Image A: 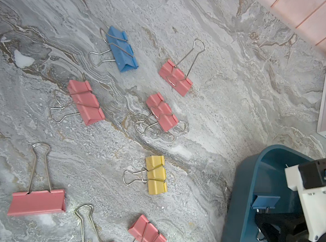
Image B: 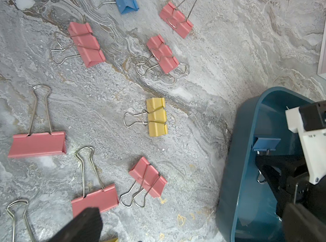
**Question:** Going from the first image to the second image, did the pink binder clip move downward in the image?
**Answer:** no

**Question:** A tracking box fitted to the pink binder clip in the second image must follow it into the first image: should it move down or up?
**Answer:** down

